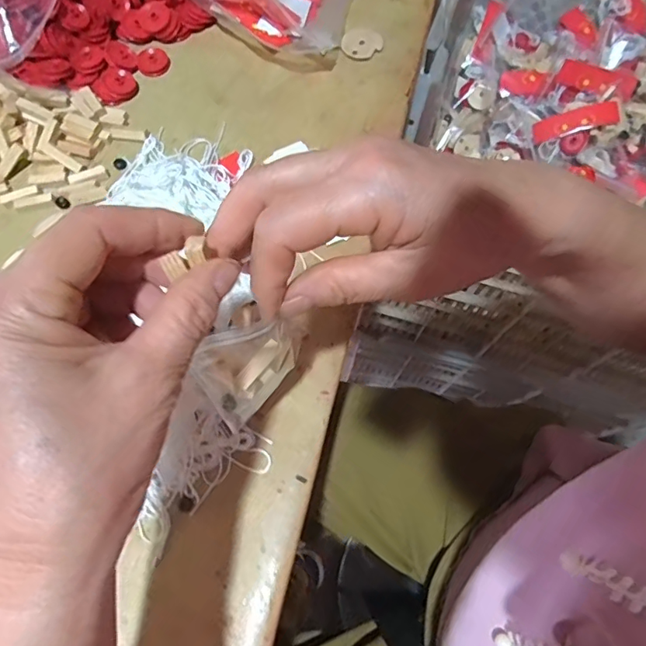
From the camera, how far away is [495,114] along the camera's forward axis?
24.28 inches

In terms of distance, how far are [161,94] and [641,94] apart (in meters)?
0.544

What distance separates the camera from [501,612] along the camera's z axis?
1.007 ft

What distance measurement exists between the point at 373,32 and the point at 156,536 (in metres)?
0.464

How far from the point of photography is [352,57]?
461 millimetres

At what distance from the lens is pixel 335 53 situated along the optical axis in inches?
18.25

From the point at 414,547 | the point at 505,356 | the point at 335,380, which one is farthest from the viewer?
the point at 505,356

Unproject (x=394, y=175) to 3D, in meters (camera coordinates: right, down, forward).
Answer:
(0.026, -0.054, 0.179)

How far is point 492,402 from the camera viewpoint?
0.967 m

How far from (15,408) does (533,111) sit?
638 mm

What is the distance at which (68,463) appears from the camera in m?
0.141

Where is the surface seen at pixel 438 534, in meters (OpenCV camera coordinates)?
(0.106, 0.194, 0.452)

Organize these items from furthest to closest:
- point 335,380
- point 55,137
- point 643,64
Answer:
1. point 643,64
2. point 55,137
3. point 335,380

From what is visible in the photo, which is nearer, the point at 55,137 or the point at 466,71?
the point at 55,137

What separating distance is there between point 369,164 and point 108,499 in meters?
0.140

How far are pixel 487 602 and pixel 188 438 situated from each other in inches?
8.67

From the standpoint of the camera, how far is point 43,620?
0.450 feet

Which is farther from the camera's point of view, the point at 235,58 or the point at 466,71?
the point at 466,71

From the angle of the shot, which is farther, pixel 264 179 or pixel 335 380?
pixel 335 380

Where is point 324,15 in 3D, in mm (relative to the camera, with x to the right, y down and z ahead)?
(2, -296, 475)

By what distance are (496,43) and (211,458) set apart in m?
0.598

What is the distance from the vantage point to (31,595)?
13.7 centimetres

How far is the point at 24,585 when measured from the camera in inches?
5.38
